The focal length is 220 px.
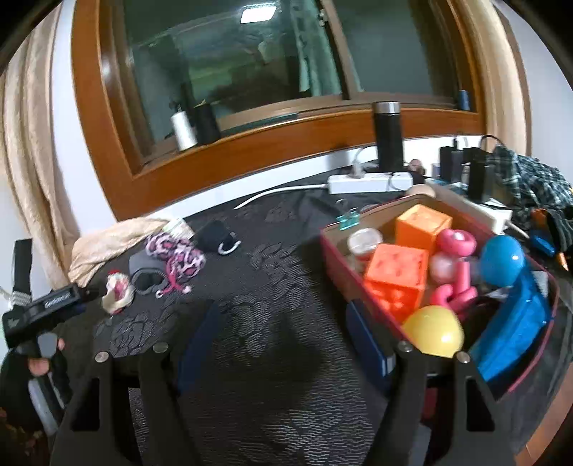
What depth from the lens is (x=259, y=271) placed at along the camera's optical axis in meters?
0.30

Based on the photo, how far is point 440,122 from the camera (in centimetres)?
59.8

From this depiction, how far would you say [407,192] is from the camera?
13.58 inches

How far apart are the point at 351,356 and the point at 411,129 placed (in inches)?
30.03

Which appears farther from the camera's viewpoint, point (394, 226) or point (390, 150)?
point (390, 150)

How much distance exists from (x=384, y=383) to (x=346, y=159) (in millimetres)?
645

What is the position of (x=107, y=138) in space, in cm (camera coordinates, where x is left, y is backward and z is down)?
(46.0, -39.4, -28.0)

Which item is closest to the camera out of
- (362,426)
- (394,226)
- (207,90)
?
(362,426)

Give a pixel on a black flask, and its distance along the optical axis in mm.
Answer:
(389,136), 395 mm

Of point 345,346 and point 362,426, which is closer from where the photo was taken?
point 362,426

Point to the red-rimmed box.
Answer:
[344, 251]

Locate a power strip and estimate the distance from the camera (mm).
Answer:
(369, 183), 424 mm

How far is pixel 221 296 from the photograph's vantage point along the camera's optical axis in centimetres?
27.3

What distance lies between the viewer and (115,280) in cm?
28.0

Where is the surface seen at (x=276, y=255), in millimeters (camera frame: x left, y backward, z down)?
(7, -319, 15)

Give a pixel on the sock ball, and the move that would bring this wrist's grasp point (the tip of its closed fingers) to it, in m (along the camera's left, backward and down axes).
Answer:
(116,289), offset (0.260, -0.141, 0.033)

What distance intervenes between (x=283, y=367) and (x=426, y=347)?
12.1 centimetres

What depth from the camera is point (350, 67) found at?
1.750 feet

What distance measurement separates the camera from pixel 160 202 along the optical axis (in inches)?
20.86

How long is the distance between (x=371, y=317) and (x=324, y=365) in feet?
0.35

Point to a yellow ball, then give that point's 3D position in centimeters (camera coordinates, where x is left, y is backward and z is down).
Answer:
(433, 332), at (-10.2, -11.4, 5.9)

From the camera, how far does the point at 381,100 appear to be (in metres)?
0.61
